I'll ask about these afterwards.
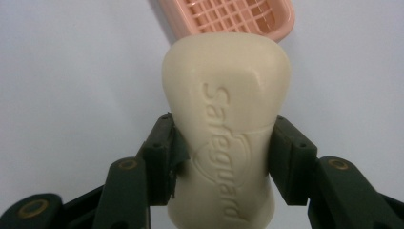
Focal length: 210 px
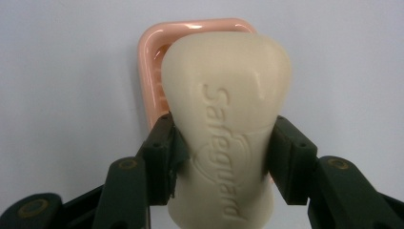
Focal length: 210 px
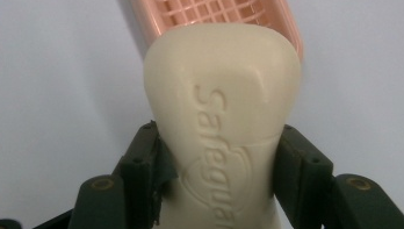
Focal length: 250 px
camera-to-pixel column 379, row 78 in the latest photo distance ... 8.4 inches
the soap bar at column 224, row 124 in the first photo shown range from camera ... 3.1 inches
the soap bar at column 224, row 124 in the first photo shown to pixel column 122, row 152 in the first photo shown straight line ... 4.4 inches
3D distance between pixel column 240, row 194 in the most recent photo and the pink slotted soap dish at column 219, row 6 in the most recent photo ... 5.5 inches
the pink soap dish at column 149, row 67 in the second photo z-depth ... 5.3 inches
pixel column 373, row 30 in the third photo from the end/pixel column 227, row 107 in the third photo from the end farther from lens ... pixel column 373, row 30 in the third photo from the end
